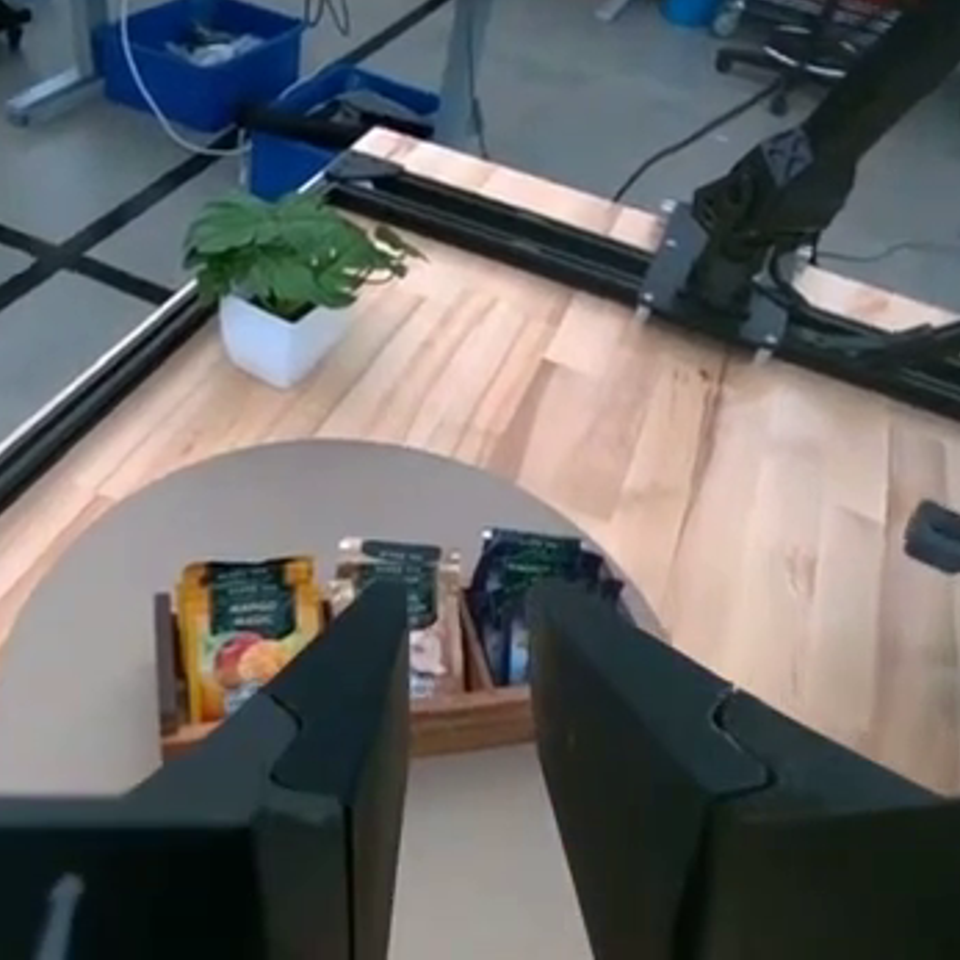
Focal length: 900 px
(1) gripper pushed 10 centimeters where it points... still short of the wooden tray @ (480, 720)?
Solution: Yes.
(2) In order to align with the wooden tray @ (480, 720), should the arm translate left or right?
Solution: Right.
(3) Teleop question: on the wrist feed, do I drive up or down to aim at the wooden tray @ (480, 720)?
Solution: Down.
